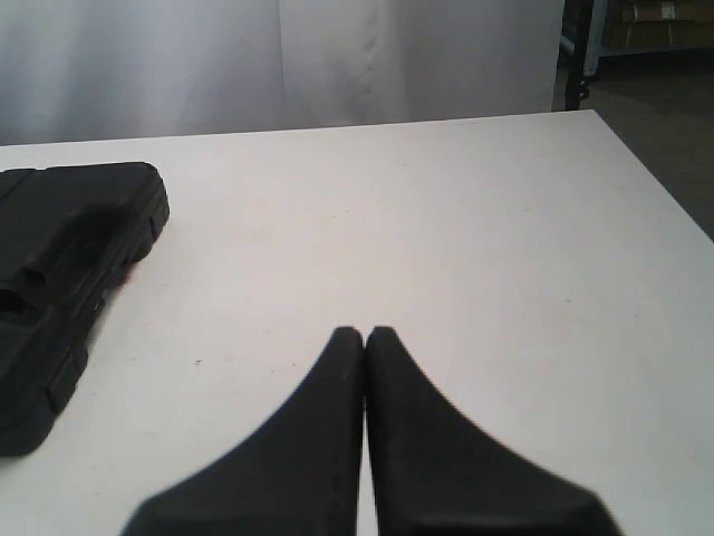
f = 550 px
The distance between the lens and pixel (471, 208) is 50.1 centimeters.
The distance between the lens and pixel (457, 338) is 36.9 centimeters.
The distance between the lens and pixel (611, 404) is 32.0 centimeters.
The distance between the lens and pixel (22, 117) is 81.4 centimeters.
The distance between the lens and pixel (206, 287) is 43.2 centimeters.
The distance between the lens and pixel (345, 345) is 10.6 centimeters.
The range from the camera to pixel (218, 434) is 32.0 centimeters.
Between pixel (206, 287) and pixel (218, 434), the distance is 14.0 centimeters.
